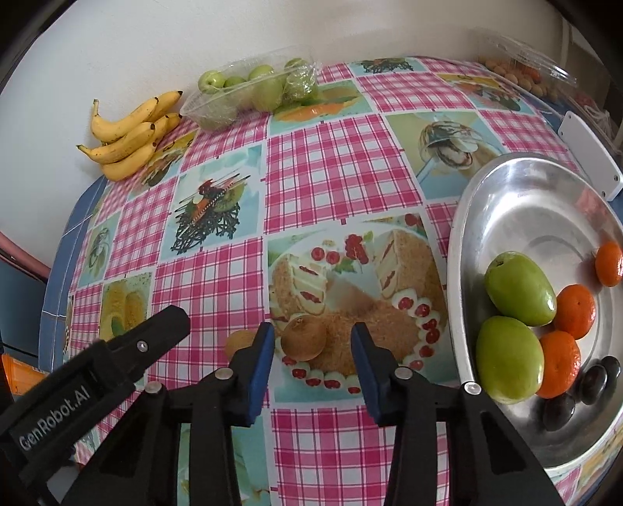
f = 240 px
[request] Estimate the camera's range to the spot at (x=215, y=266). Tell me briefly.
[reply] Around 181 mm.
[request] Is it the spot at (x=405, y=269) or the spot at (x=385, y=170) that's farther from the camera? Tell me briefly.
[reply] My answer is the spot at (x=385, y=170).
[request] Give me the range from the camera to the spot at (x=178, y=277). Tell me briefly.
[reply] The depth is 189 mm.
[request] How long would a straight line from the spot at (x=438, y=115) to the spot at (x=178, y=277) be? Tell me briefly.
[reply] approx 301 mm
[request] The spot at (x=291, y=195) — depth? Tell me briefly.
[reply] 189 mm.
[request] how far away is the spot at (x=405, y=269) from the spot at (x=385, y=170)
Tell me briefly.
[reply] 86 mm
